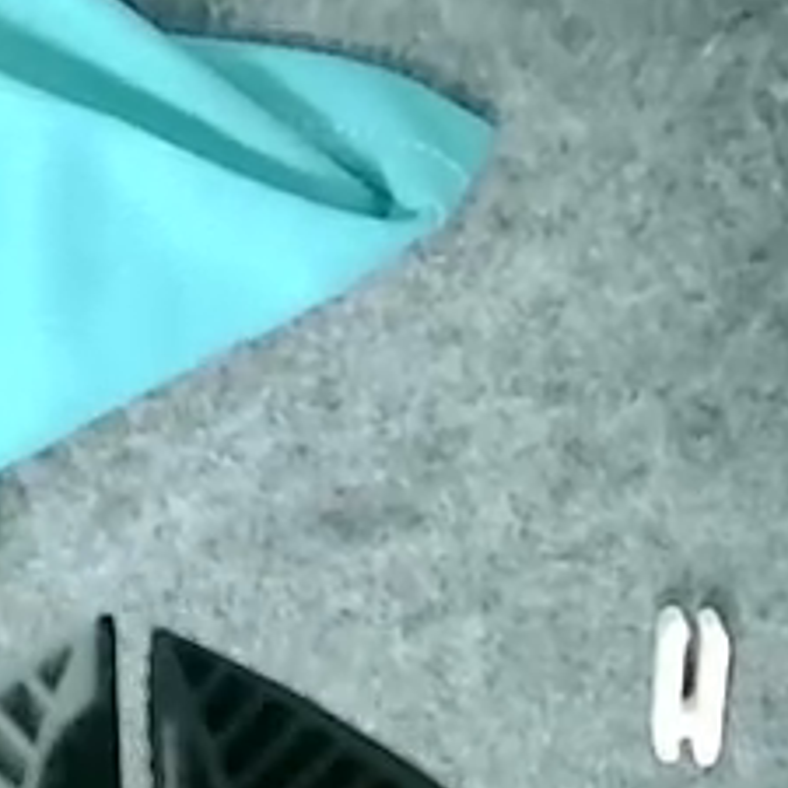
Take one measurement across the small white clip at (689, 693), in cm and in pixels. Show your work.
Actual size ≈ 2.4 cm
Opposite edges: (686, 760), (694, 610)
Size in pixels = √((694 − 686)² + (760 − 610)²) = 150 px
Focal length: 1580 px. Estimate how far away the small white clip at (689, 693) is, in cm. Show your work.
Depth = focal length × actual size ÷ size in pixels = 1580 × 2.4 ÷ 150 = 25.3 cm
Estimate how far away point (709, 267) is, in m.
0.224
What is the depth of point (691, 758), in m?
0.239
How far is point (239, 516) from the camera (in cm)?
23.7
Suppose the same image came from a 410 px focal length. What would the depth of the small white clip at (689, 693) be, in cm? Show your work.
Depth = focal length × actual size ÷ size in pixels = 410 × 2.4 ÷ 150 = 6.6 cm
